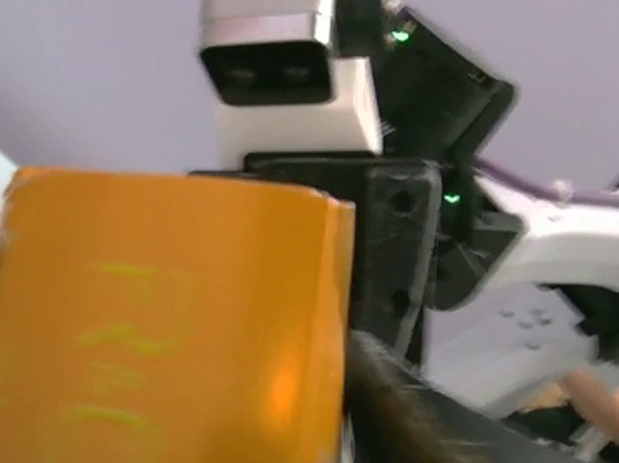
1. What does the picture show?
A shiny orange box-like object with faint yellow markings fills the lower left, with black and white robot hardware behind it and a plain pale background.
2. Is the point at (x=87, y=19) or the point at (x=324, y=209) the nearer one?
point at (x=324, y=209)
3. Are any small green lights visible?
Yes, small green lights are visible on the dark hardware.
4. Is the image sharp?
No, it's rather soft and blurry, especially in the lower part.
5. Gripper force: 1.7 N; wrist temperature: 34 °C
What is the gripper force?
The gripper force is 1.7 N.
